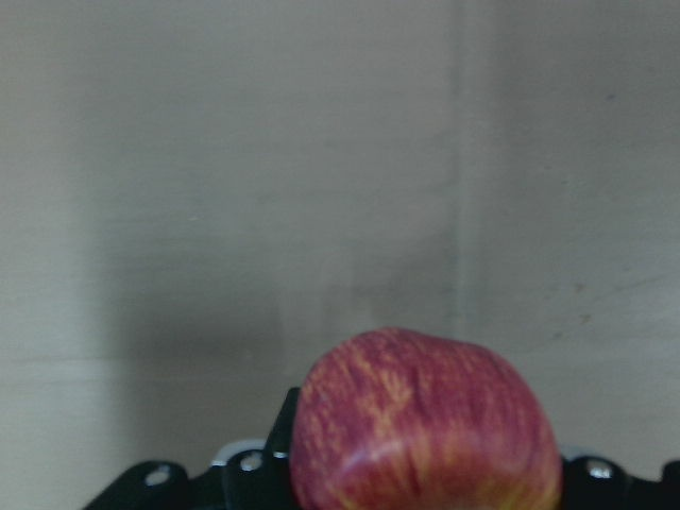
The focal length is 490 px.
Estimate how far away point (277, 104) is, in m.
0.18
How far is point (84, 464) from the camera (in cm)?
19.9
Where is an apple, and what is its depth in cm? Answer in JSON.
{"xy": [414, 420], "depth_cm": 9.8}
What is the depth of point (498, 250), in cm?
19.2
